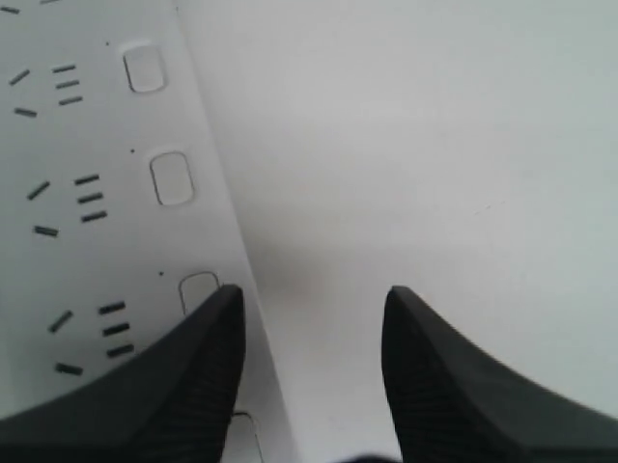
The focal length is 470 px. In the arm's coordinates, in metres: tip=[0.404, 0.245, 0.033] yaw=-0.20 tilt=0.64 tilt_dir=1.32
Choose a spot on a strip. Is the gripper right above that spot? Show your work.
Strip: pixel (43, 185)
Where the gripper would land: (303, 344)
Offset right in the picture ≈ -0.079 m
Offset up in the picture ≈ 0.044 m
Picture right, in the arm's axes = (cos(yaw), sin(yaw)) = (cos(-0.20), sin(-0.20)) = (0.980, -0.199)
Picture up, in the arm's axes = (-sin(yaw), cos(yaw)) = (0.199, 0.980)
Move = offset right × picture right + offset up × picture up = -0.079 × (0.980, -0.199) + 0.044 × (0.199, 0.980) = (-0.069, 0.059) m
Goal = tip + move = (0.404, 0.245) + (-0.069, 0.059) = (0.335, 0.304) m
Distance to move = √((-0.069)² + 0.059²) = 0.091 m
Lined up (within 0.02 m)? 0.091 ≥ 0.02, so no
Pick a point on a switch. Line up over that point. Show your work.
Switch: pixel (142, 60)
Where the gripper would land: (303, 344)
Offset right in the picture ≈ -0.056 m
Offset up in the picture ≈ 0.091 m
Picture right, in the arm's axes = (cos(yaw), sin(yaw)) = (cos(-0.20), sin(-0.20)) = (0.980, -0.199)
Picture up, in the arm's axes = (-sin(yaw), cos(yaw)) = (0.199, 0.980)
Move = offset right × picture right + offset up × picture up = -0.056 × (0.980, -0.199) + 0.091 × (0.199, 0.980) = (-0.037, 0.100) m
Goal = tip + move = (0.404, 0.245) + (-0.037, 0.100) = (0.367, 0.345) m
Distance to move = √((-0.037)² + 0.100²) = 0.107 m
Already lined up (within 0.02 m)? 0.107 ≥ 0.02, so no
